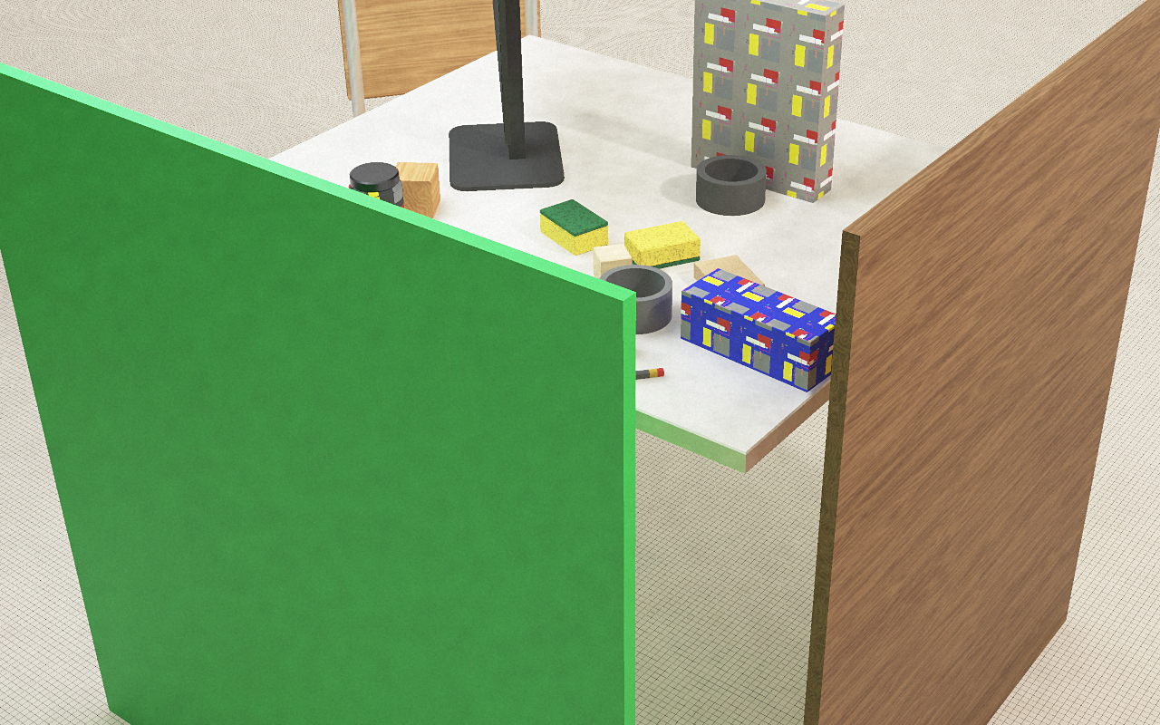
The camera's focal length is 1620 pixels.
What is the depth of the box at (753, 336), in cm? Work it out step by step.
Physical span ≈ 9.9 cm
Endpoints: (743, 364), (772, 289)
Apparent span = √((772 - 743)² + (364 - 289)²) = 80 px
Depth = focal length · physical span / apparent span = 1620 · 9.9 / 80 = 200.5 cm
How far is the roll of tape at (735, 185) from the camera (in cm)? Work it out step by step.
Physical span ≈ 9.7 cm
Endpoints: (696, 185), (765, 185)
Apparent span = 765 - 696 = 69 px
Depth = focal length · physical span / apparent span = 1620 · 9.7 / 69 = 227.7 cm
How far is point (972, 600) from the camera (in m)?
2.271
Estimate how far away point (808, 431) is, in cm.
323.7
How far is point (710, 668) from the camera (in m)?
2.669
